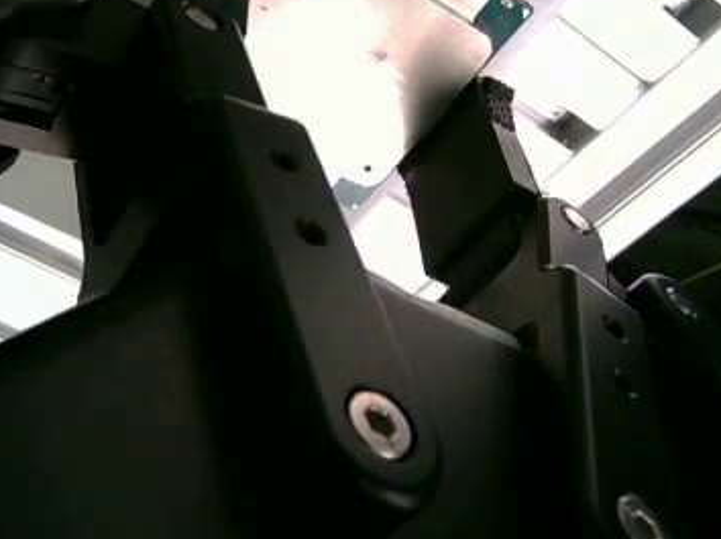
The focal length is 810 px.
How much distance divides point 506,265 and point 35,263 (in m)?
0.15

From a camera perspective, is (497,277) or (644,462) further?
(497,277)

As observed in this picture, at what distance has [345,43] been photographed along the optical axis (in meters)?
0.15

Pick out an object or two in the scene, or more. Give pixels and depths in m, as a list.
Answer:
- cpu (375, 47): 0.153 m

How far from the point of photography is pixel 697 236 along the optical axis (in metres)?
1.34

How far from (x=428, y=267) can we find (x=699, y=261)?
1341 mm

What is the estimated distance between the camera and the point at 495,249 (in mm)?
140

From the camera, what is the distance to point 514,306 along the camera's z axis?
119 millimetres

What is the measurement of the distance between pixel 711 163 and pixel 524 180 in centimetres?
9.9

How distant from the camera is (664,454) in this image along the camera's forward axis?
0.09 m

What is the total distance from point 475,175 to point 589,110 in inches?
2.85

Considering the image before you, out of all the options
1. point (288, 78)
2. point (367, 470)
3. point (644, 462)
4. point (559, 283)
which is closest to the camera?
point (367, 470)

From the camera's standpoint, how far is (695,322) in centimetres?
12.3

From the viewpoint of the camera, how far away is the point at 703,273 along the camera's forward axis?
1.40m

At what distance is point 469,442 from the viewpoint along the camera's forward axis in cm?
8.6

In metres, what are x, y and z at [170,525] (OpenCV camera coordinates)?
(-0.015, 0.020, 0.062)

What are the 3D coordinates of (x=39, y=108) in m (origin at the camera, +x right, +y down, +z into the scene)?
(-0.045, -0.023, 0.109)

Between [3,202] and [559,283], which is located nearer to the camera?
[559,283]
